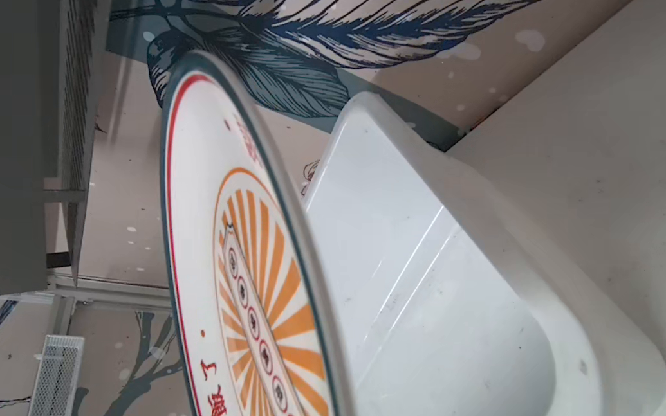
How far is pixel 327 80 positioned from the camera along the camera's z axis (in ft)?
1.434

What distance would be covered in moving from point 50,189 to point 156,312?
654 millimetres

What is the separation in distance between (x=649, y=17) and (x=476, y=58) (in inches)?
5.27

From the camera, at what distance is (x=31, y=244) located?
1.074 ft

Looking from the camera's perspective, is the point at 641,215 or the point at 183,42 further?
the point at 183,42

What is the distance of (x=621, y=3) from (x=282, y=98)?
0.305 metres

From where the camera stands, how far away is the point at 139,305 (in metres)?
0.845

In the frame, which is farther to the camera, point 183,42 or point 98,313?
point 98,313

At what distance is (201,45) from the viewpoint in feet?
1.330

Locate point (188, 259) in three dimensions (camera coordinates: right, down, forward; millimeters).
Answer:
(-65, 23, 200)

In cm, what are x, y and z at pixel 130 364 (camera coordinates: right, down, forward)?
(-37.5, 27.7, 81.1)

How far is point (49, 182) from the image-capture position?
10.66 inches

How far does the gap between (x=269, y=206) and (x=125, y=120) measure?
1.363 feet

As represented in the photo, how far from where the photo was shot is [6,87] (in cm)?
19.8

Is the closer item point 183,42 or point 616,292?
point 616,292

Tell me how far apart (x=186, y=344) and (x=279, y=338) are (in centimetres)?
9.5

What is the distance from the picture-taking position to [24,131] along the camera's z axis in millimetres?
225

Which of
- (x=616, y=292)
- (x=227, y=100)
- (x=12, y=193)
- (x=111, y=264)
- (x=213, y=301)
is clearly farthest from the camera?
(x=111, y=264)

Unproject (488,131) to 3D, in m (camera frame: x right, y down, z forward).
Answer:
(0.158, -0.070, 0.435)

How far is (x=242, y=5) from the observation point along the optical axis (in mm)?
371

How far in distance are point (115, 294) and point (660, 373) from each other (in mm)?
839

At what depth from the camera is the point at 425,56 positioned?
40.7cm

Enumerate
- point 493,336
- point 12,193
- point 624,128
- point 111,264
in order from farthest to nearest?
point 111,264 → point 493,336 → point 624,128 → point 12,193
